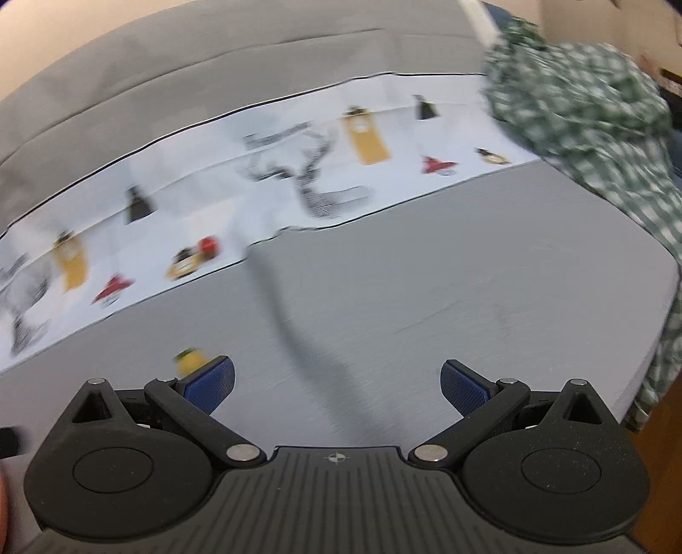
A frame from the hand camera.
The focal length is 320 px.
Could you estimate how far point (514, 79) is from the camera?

61.3cm

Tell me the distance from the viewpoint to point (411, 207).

45.5cm

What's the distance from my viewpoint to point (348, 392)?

24.5cm

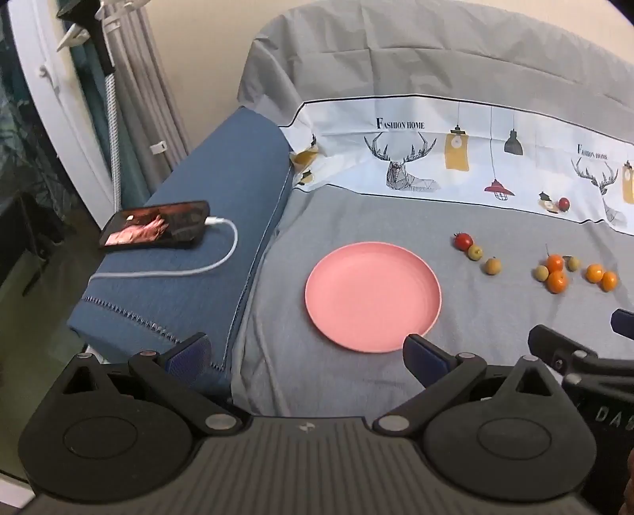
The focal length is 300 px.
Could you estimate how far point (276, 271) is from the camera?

44.0cm

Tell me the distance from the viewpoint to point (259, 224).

47.1cm

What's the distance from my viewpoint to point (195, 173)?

42.2cm

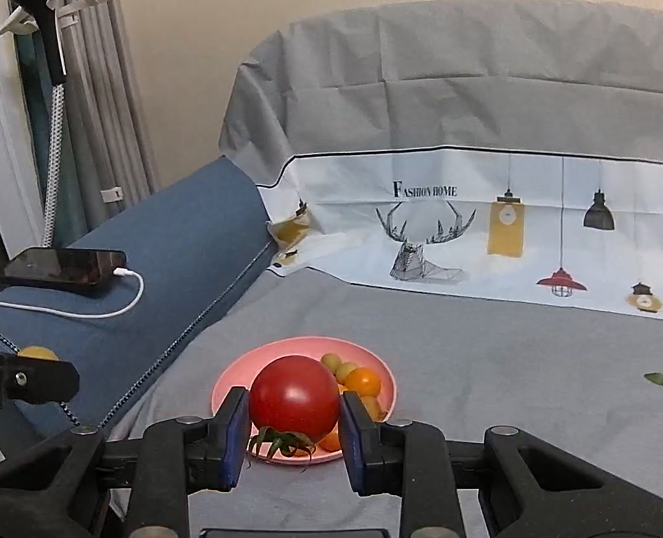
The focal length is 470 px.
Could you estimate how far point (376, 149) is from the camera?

82.9cm

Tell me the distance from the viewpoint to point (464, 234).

80.1cm

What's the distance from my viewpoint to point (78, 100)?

86.1cm

